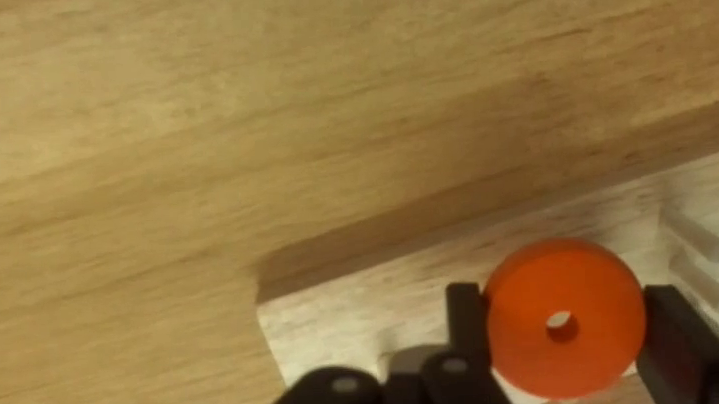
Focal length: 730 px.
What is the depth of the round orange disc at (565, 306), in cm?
15.9
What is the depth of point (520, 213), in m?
0.19
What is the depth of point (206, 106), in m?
0.18
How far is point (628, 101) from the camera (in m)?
0.19
